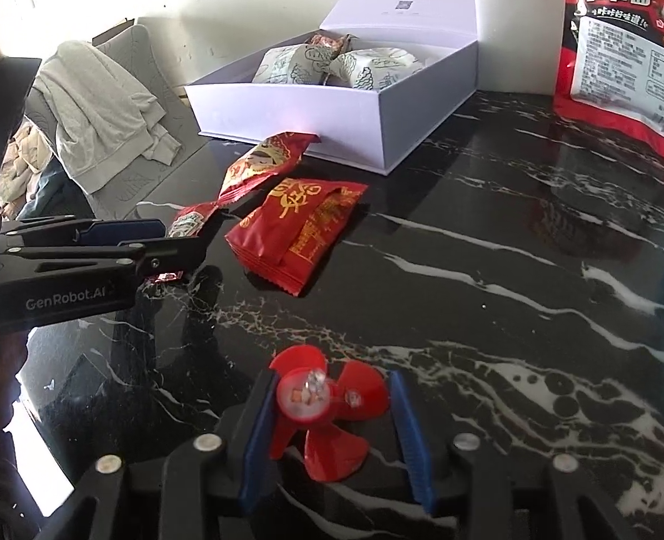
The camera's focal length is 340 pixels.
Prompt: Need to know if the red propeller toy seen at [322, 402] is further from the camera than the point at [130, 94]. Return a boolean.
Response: False

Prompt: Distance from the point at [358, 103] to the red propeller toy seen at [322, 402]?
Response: ~169 mm.

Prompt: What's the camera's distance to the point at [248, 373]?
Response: ~142 mm.

